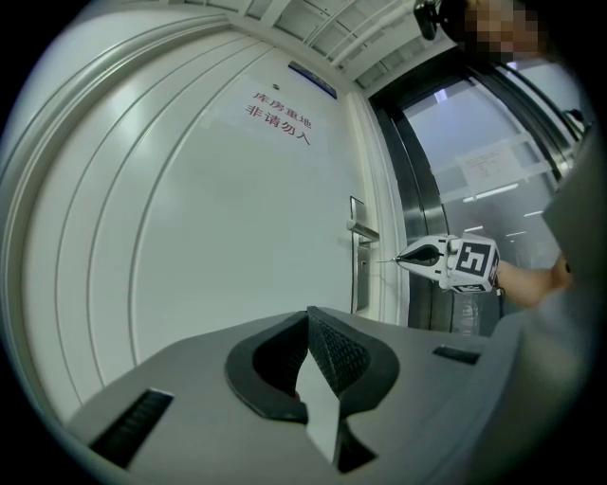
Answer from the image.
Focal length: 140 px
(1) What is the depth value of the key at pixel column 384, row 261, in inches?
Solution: Looking through the camera, the key at pixel column 384, row 261 is about 16.0 inches away.
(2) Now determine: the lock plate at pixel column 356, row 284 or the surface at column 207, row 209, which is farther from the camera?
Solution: Depth comparison of the lock plate at pixel column 356, row 284 and the surface at column 207, row 209: the farther is the lock plate at pixel column 356, row 284.
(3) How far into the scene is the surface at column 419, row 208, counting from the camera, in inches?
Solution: The surface at column 419, row 208 has a depth from the camera of 25.0 inches.
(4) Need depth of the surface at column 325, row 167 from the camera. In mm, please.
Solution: Relative to the camera, the surface at column 325, row 167 sits at a depth of 375 millimetres.
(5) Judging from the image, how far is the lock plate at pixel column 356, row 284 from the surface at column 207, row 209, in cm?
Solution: The lock plate at pixel column 356, row 284 and the surface at column 207, row 209 sit about 37.0 centimetres from each other.
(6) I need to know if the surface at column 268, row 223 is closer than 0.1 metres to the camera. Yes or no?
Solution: no
